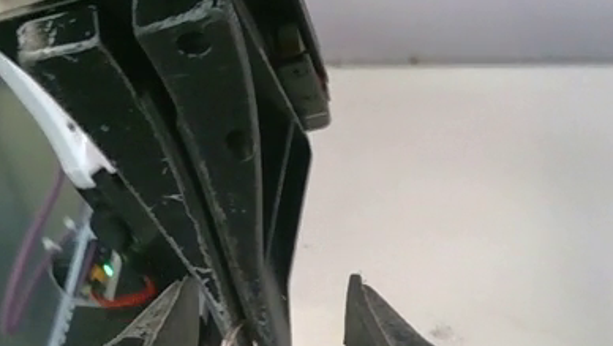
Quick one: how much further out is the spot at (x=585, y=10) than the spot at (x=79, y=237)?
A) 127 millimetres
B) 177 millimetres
A) 127 millimetres
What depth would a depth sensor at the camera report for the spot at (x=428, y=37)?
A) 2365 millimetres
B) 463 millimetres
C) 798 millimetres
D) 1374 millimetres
C) 798 millimetres
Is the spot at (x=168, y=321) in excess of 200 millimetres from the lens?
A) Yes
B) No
B) No
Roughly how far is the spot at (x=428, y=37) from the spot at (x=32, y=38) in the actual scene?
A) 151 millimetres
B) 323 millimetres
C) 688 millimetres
C) 688 millimetres
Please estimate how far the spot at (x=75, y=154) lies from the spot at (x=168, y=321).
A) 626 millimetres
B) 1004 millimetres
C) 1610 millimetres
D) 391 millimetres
D) 391 millimetres
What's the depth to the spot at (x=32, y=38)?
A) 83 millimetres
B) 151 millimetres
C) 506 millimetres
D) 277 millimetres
B) 151 millimetres
